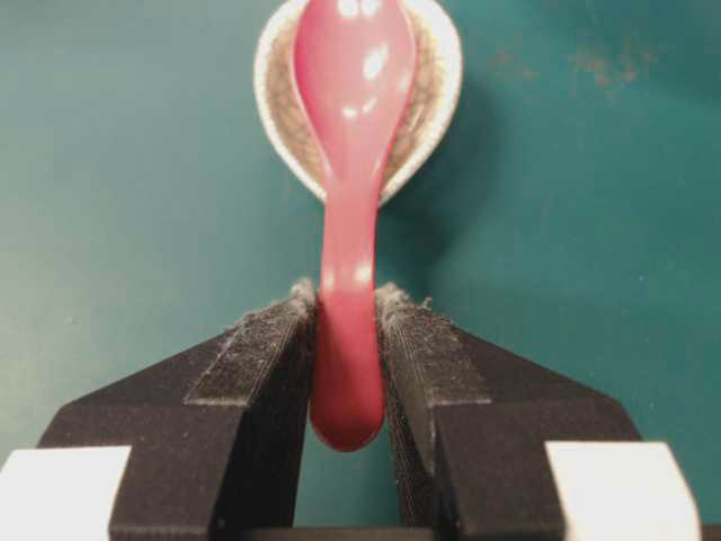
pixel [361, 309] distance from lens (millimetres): 174
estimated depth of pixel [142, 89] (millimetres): 264
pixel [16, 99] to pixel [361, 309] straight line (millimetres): 168
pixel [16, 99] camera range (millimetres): 263
